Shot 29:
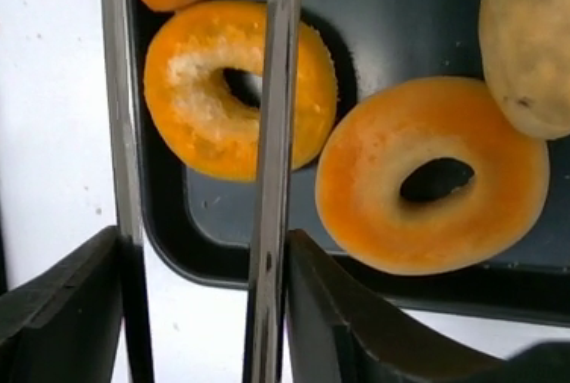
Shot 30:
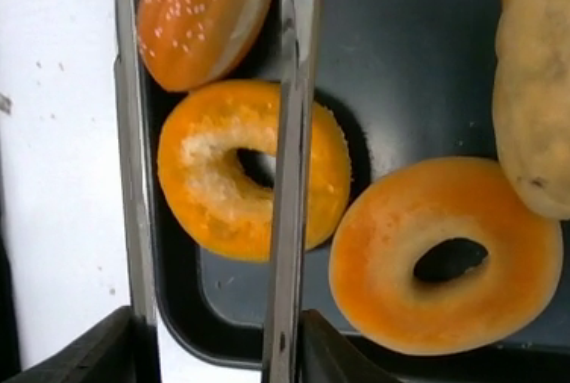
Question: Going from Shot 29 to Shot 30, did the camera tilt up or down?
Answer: Up

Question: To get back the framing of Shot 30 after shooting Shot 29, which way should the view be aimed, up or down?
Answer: Up

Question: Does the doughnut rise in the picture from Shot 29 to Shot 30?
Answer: No

